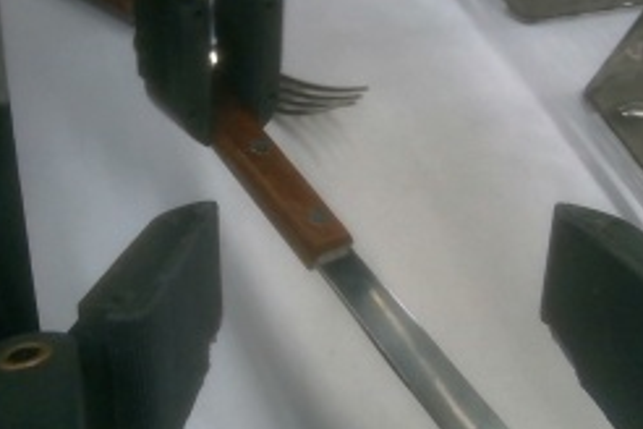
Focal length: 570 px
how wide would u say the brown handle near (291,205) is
13 millimetres

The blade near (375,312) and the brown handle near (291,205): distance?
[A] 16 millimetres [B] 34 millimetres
[B] 34 millimetres

